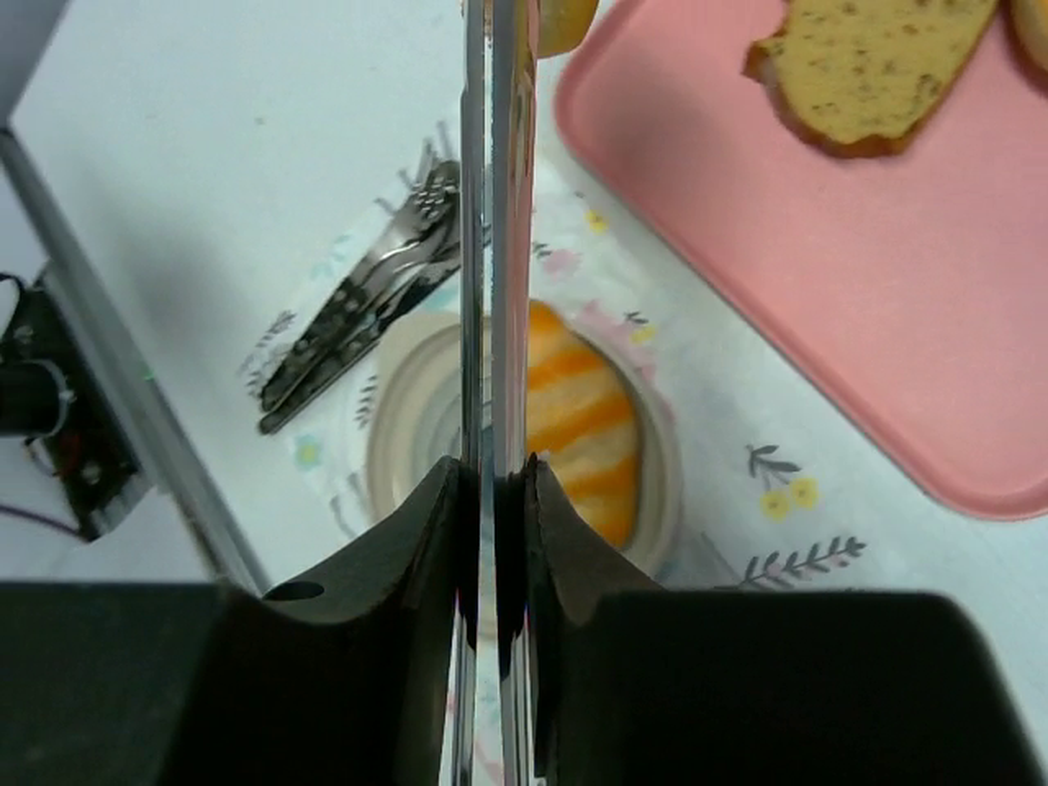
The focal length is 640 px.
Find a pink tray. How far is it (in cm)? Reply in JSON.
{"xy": [893, 274], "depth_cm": 28.6}
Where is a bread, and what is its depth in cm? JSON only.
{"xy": [857, 72], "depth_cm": 26.9}
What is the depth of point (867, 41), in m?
0.267
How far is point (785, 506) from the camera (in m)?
0.308
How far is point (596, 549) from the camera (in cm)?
9.3
